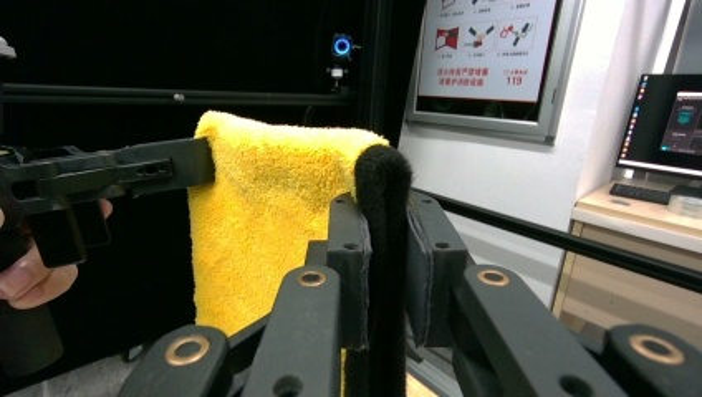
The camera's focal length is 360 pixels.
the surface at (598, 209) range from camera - 1.151 m.
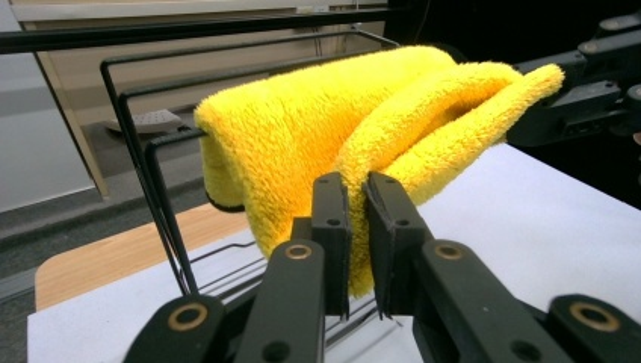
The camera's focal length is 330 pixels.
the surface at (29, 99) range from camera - 1.020 m.
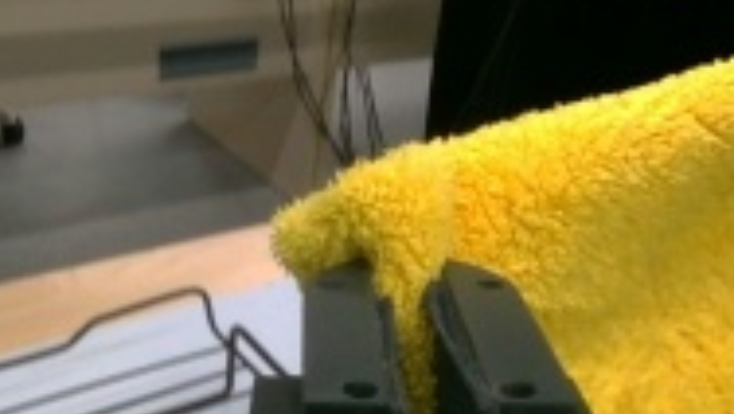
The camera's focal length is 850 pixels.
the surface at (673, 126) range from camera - 0.137 m.
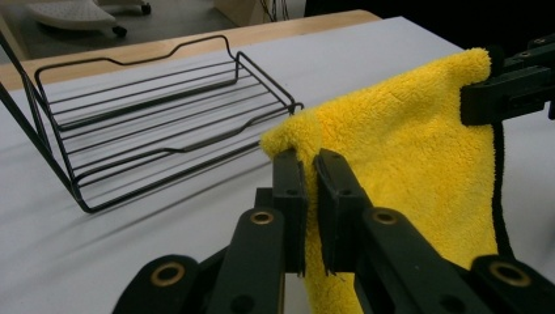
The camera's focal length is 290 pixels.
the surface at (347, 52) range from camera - 0.474 m.
